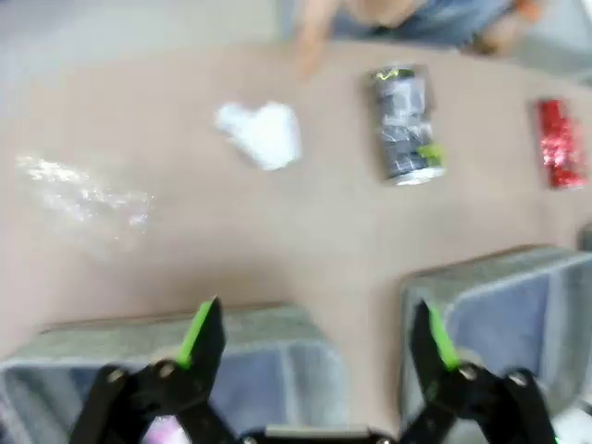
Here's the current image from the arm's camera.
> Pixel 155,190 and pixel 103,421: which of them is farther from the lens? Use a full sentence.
Depth comparison of pixel 155,190 and pixel 103,421: the farther is pixel 155,190.
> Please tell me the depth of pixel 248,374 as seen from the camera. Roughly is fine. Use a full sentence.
The range from the camera to pixel 248,374 is 290 millimeters.
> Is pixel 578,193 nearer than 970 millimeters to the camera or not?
Yes
